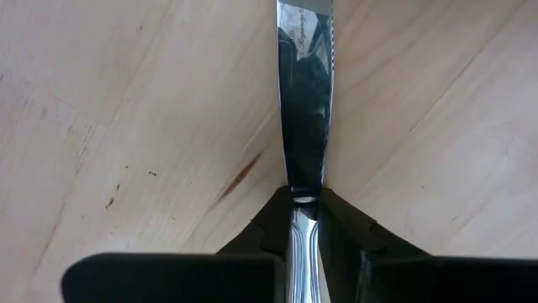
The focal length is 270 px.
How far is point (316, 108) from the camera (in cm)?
8.6
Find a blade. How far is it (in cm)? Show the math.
Position in the image: (305, 15)
Edges: (280, 101), (331, 100)
Size in the image = sqrt((331 - 280)^2 + (101 - 100)^2) = 51 px
Physical size: about 1.6 cm
Depth = focal length * physical size / size in the image = 270 * 1.6 / 51 = 8.5 cm
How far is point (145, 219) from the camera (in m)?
0.105
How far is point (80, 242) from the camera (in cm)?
10.9
